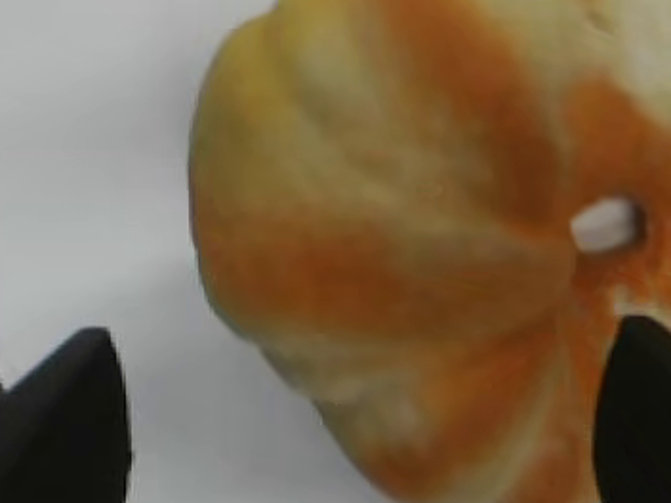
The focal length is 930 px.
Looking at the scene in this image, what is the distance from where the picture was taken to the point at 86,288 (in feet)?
0.616

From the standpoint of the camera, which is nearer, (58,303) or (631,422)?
(631,422)

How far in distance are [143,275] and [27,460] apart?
9.4cm

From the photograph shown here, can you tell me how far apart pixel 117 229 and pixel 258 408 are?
45 mm

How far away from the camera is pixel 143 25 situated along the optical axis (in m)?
0.168

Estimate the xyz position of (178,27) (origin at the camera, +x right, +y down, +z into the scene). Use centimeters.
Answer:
(-2.8, -4.0, 16.7)

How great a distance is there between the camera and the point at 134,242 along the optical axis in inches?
7.17

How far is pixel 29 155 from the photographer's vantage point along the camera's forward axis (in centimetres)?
18.1

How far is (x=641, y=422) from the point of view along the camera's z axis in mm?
104

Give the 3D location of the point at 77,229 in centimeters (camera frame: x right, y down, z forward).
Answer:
(-5.0, -0.4, 18.4)

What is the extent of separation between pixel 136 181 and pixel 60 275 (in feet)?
0.086

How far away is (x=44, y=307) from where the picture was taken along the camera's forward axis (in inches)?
7.54

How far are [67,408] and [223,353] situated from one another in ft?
0.289

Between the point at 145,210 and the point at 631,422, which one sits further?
the point at 145,210

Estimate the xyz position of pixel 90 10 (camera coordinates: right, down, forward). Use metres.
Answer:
(-0.044, -0.043, 0.169)

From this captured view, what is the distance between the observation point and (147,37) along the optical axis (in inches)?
6.64

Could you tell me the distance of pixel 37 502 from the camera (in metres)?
0.094

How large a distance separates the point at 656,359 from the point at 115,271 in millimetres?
112

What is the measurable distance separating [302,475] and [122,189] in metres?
0.068

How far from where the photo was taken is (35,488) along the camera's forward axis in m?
0.094
